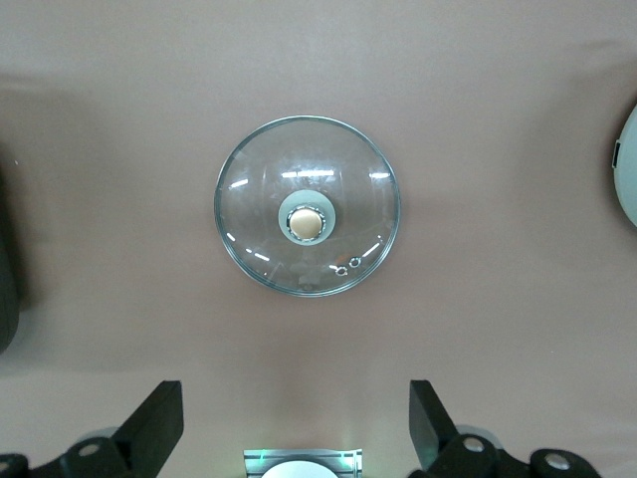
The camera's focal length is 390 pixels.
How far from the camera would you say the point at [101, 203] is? 49.9 cm
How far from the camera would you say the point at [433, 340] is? 56.0 cm
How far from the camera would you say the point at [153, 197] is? 49.6 cm
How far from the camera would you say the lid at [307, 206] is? 47.8 cm
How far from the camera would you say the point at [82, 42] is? 43.9 cm
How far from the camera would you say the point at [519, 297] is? 53.7 cm
